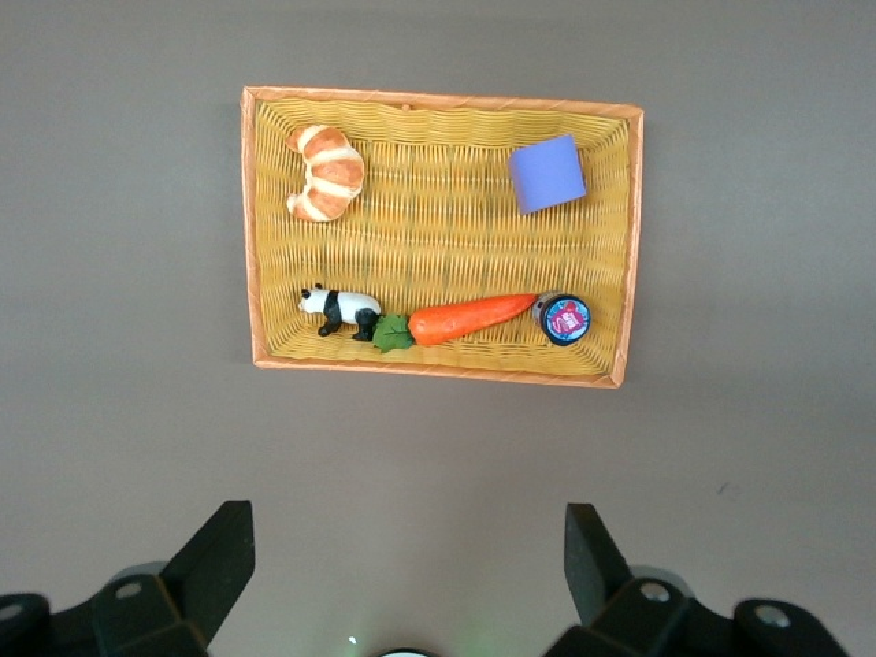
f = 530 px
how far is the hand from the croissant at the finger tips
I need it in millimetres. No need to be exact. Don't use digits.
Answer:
four hundred forty-nine millimetres
